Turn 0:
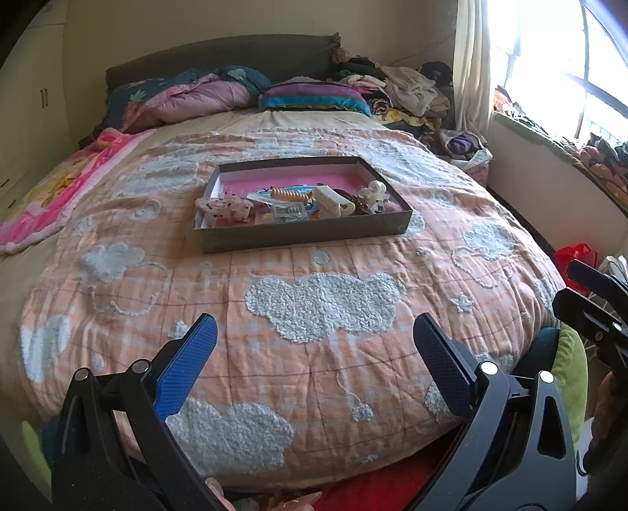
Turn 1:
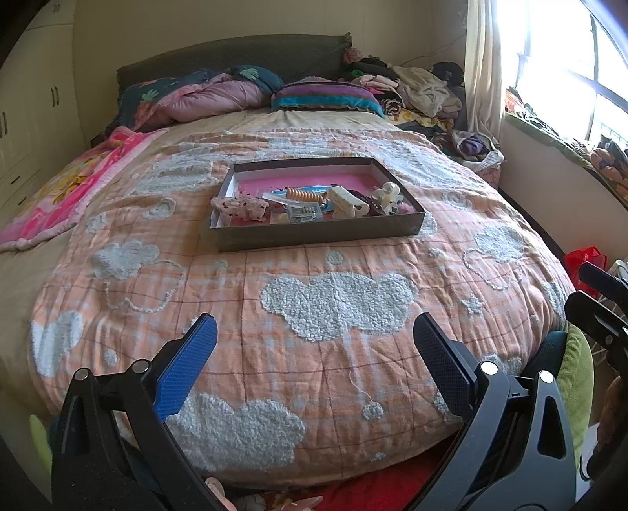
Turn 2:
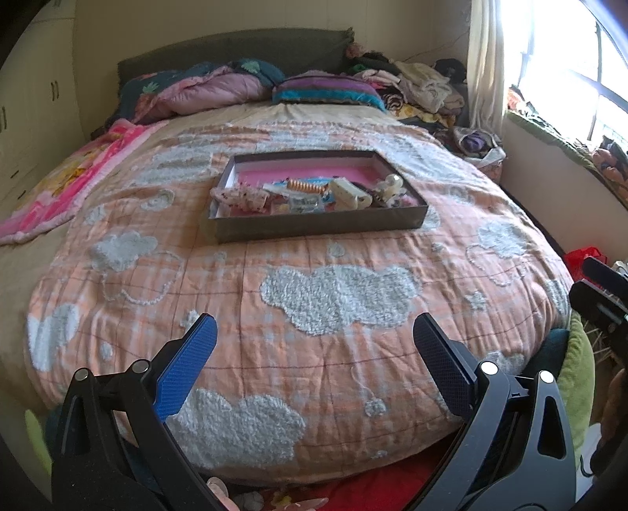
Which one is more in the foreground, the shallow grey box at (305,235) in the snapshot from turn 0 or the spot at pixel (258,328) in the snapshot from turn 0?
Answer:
the spot at pixel (258,328) in the snapshot from turn 0
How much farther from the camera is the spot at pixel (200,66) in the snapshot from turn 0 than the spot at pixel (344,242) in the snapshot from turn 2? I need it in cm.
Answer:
110.8 cm
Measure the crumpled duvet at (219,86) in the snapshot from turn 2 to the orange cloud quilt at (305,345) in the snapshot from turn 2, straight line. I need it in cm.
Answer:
about 140.3 cm
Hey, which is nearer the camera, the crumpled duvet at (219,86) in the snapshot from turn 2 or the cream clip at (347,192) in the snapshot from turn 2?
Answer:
the cream clip
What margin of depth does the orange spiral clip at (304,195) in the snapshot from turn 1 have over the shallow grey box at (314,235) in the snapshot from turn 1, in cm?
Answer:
about 5.1 cm
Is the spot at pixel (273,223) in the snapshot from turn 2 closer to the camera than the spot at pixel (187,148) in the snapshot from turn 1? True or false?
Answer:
true
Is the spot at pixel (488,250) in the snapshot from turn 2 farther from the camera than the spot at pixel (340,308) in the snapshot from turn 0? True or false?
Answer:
true
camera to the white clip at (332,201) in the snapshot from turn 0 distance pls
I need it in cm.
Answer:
about 33.2 cm
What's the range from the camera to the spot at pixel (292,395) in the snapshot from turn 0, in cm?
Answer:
about 18.5 cm
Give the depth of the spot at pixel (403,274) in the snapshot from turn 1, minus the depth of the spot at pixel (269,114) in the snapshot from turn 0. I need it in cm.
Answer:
-75.3 cm
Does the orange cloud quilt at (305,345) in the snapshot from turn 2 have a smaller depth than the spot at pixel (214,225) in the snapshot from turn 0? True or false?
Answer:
true
